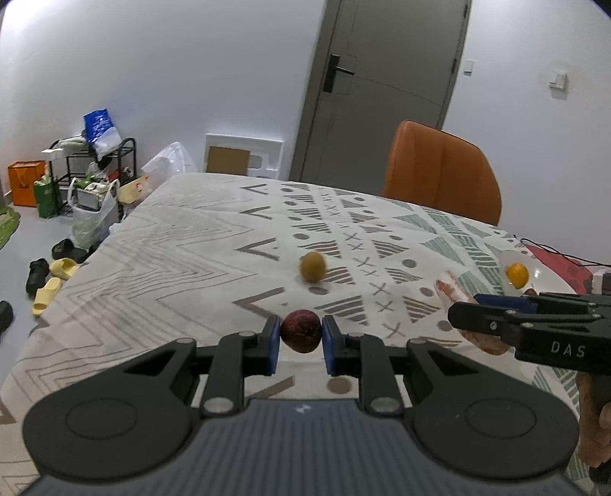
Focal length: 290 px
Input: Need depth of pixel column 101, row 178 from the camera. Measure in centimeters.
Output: 128.5 centimetres
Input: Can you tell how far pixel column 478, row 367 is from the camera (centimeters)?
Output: 6.9 centimetres
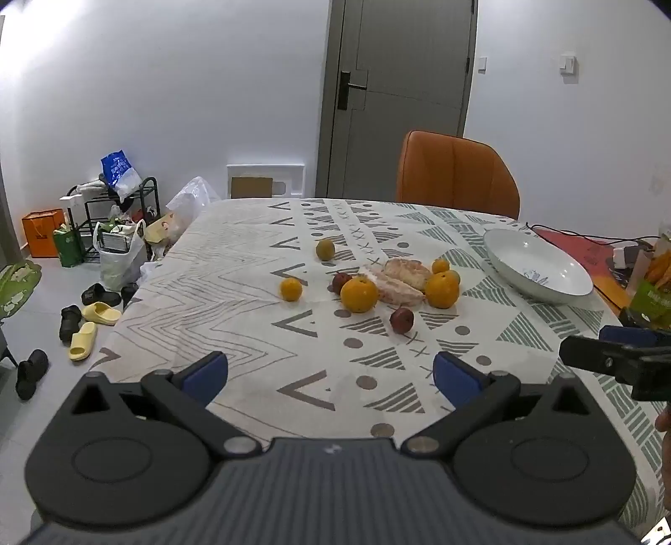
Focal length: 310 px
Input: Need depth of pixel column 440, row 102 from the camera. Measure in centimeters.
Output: 157.1 centimetres
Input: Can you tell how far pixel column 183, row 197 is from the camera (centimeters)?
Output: 151.4 centimetres
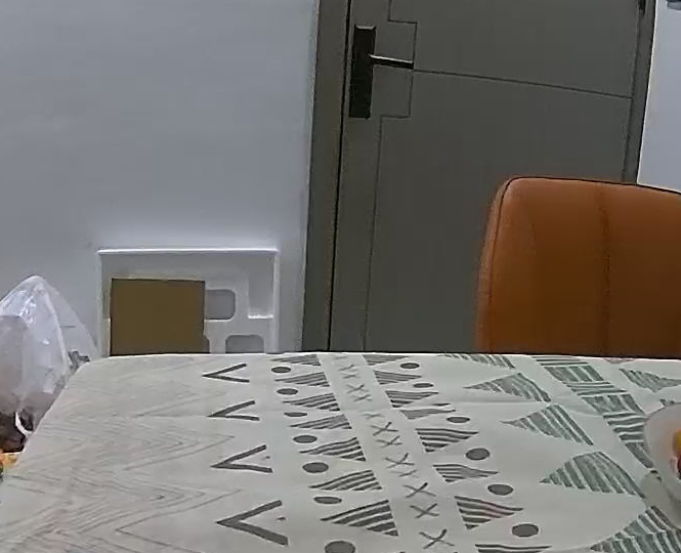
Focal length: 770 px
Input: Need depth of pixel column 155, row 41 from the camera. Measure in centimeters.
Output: 178.1 centimetres
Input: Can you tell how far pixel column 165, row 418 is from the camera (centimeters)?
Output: 60.2 centimetres
